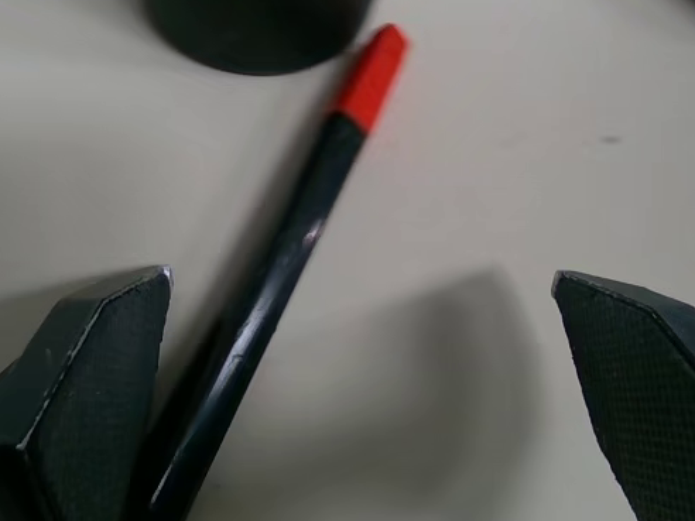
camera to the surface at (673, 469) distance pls The depth is 2.9 inches.
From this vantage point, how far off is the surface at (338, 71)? I'd estimate 5.1 inches.
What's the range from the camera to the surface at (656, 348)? The surface at (656, 348) sits about 3.0 inches away.
